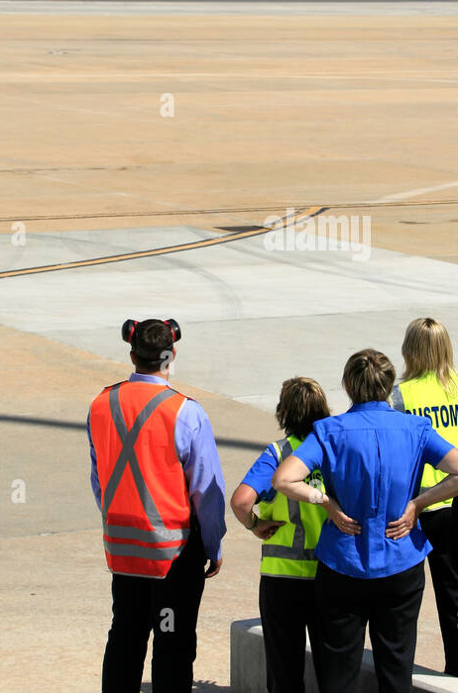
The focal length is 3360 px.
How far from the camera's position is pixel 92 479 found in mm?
14440

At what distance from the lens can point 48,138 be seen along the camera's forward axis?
2583 inches

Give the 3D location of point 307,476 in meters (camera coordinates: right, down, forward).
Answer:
(0.32, 0.52, 13.49)

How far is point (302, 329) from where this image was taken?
109 feet

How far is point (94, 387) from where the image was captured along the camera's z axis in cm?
2855

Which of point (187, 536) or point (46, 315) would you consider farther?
point (46, 315)

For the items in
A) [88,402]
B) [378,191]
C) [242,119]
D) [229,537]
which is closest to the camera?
[229,537]

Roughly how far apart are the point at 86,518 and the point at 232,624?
19.0ft

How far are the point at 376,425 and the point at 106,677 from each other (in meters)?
1.76

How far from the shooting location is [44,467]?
2386 centimetres

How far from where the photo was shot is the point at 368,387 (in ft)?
45.2

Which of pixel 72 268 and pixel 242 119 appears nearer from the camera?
pixel 72 268

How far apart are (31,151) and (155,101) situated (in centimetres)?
1732

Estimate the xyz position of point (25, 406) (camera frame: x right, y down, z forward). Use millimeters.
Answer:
(-1654, 487, 27333)

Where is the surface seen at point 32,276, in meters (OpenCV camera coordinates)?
(-2.27, -0.81, 38.88)

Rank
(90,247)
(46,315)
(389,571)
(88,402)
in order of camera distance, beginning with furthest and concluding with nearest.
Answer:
1. (90,247)
2. (46,315)
3. (88,402)
4. (389,571)

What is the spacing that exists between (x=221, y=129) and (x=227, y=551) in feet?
158

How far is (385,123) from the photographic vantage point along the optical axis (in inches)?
2809

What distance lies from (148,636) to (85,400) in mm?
13174

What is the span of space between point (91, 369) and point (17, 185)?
80.1 ft

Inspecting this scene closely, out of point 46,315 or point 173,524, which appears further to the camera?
point 46,315

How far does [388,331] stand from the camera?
108 ft

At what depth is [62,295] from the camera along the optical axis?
36.7m
